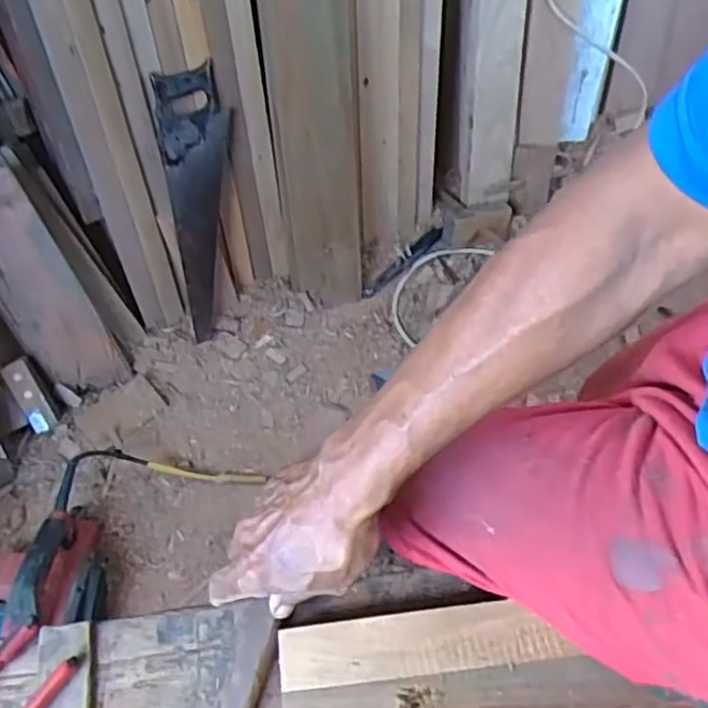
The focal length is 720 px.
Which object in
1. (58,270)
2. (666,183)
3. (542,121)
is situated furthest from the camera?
(542,121)

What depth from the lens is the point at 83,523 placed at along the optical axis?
1047 millimetres

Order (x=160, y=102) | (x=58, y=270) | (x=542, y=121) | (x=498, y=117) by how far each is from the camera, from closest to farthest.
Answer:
1. (x=160, y=102)
2. (x=58, y=270)
3. (x=498, y=117)
4. (x=542, y=121)

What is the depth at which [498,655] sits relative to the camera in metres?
0.47

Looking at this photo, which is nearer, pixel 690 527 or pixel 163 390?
pixel 690 527

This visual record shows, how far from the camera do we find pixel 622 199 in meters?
0.32

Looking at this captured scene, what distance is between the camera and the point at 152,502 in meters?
1.12

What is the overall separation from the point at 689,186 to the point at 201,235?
0.97 metres

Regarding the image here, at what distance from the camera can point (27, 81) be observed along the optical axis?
108.1 cm

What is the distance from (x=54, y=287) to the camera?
3.731ft

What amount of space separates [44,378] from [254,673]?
0.81 metres

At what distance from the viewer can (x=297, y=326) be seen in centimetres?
130.8

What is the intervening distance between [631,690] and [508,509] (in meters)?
0.14

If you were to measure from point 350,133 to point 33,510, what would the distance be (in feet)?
2.59

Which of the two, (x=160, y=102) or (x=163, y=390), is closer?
(x=160, y=102)

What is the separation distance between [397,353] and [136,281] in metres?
0.47

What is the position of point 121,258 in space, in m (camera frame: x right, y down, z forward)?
(-0.394, -0.162, 1.213)

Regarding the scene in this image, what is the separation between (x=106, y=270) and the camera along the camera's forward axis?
1231 mm

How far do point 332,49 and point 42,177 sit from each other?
488 mm

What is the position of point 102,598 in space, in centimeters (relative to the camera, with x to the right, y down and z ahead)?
(-36.4, 35.3, 103.5)

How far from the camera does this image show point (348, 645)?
0.47 m

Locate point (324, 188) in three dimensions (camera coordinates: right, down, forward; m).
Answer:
(-0.050, -0.278, 1.205)

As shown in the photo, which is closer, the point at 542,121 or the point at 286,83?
the point at 286,83
